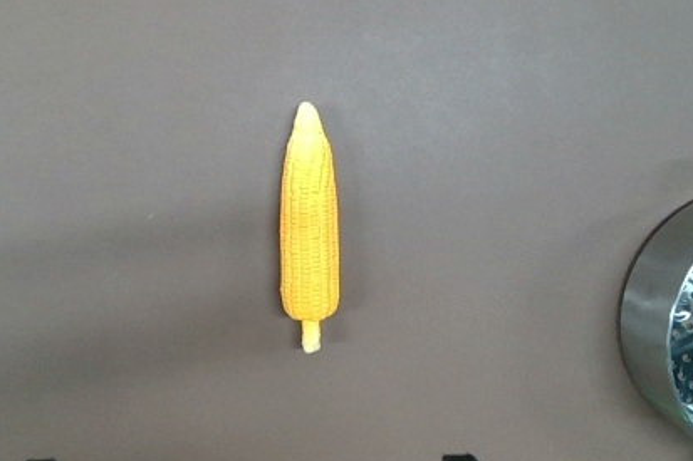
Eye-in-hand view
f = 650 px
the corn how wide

The real-world width of the corn is close to 4.7 cm.

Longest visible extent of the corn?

Judging from the image, the corn is about 21.0 cm long.

